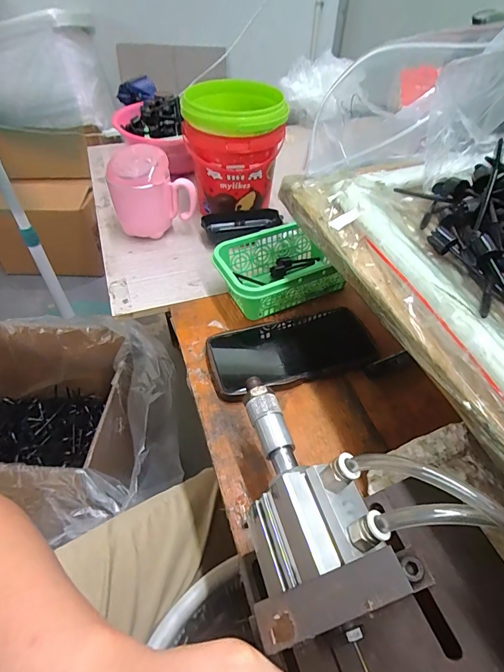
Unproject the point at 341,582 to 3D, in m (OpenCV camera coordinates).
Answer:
(0.041, 0.112, 0.171)

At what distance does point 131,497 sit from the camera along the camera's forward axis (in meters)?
0.519

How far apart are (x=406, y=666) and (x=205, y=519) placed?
28.0 cm

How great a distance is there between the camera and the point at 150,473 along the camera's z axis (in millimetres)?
549

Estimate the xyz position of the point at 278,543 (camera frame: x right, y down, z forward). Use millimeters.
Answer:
(15, 119, 216)

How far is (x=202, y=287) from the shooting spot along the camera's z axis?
1.537ft

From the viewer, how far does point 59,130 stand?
1.266m

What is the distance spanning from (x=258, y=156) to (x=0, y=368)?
77.3 cm

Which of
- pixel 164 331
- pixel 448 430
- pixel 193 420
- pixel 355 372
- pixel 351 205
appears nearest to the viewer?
pixel 448 430

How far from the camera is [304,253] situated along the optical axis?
48.4cm

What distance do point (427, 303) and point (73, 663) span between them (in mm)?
251

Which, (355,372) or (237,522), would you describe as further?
(355,372)

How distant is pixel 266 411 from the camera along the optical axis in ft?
0.861

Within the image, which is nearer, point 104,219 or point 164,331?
point 104,219

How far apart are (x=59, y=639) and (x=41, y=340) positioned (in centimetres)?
72.8

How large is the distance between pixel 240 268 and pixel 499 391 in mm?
319

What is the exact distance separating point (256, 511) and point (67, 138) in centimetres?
146.0

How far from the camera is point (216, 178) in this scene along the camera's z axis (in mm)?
500

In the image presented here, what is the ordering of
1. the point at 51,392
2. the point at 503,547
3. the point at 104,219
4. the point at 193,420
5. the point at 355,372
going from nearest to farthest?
the point at 503,547
the point at 355,372
the point at 104,219
the point at 193,420
the point at 51,392

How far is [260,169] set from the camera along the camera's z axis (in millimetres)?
500

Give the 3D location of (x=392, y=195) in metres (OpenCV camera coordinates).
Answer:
(0.120, -0.120, 0.322)

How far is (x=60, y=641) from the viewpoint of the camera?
0.164 meters
